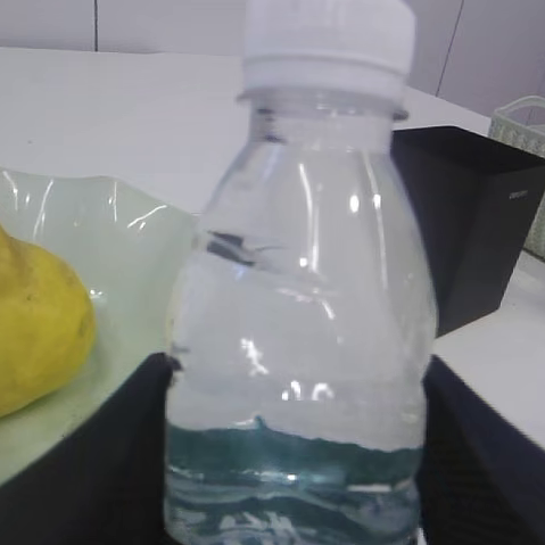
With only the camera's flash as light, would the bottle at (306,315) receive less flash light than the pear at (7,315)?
no

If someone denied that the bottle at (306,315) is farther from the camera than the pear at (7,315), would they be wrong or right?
right

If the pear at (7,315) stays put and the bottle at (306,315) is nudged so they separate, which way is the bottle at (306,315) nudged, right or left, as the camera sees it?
right

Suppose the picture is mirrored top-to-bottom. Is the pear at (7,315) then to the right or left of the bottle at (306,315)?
left

